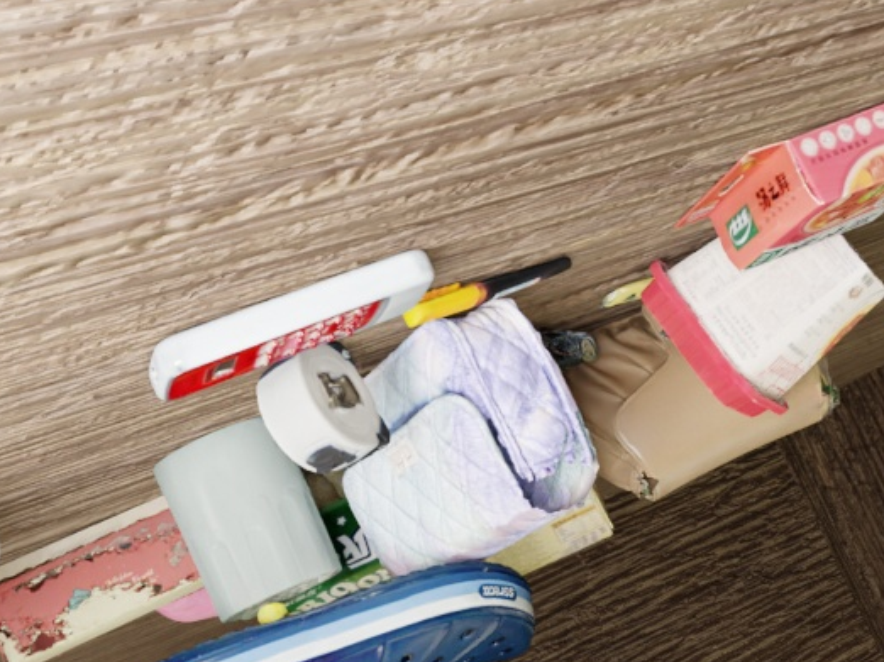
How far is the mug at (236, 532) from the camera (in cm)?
95.9
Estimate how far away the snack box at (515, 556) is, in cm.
109.1
